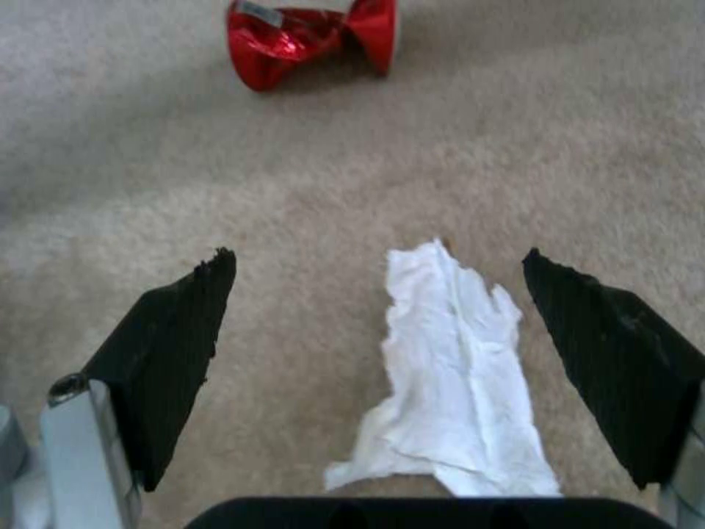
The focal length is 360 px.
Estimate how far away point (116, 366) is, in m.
0.072
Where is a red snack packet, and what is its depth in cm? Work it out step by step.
Location: (270, 41)
Opposite edges: (228, 45), (395, 45)
Span in pixels = 395 - 228 = 167 px
Actual span ≈ 12.6 cm
Depth = focal length · actual span / span in pixels = 360 · 12.6 / 167 = 27.2 cm
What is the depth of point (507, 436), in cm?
16.4
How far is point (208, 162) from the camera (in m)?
0.276
